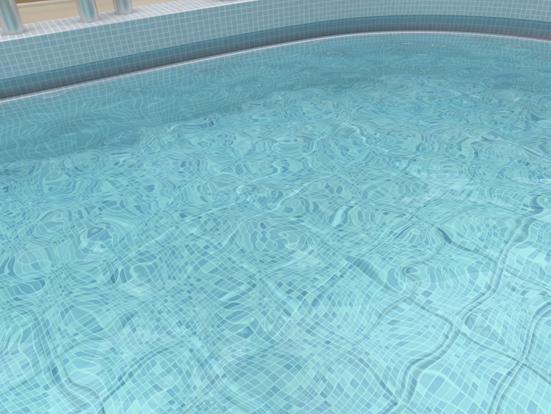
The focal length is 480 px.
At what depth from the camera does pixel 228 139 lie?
88.3 inches

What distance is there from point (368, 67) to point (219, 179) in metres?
1.52

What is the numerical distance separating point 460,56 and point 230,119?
1642 millimetres

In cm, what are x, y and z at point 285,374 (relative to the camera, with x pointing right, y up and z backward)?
(2, -41, -116)

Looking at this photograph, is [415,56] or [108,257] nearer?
[108,257]

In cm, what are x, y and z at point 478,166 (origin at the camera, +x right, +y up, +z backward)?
(82, 16, -192)

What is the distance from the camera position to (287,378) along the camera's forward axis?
1.15 m

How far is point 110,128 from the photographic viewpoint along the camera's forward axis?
241cm

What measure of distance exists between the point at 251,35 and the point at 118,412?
290 cm

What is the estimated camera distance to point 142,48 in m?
3.03

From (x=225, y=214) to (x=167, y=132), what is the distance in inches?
31.5

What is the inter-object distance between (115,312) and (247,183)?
76 centimetres

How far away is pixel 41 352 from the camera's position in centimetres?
125

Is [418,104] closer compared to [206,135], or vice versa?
[206,135]

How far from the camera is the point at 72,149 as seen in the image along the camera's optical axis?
7.33 ft

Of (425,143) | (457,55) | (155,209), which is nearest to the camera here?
(155,209)

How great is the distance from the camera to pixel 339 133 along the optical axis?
2233 mm

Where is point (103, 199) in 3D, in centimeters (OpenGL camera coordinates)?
(-67, 3, -186)

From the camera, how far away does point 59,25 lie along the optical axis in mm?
2874

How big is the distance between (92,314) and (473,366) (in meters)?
1.02

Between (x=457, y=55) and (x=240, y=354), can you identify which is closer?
(x=240, y=354)

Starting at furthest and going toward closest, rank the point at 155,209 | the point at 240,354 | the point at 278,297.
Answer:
the point at 155,209 → the point at 278,297 → the point at 240,354

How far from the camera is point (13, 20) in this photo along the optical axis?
2.71 meters
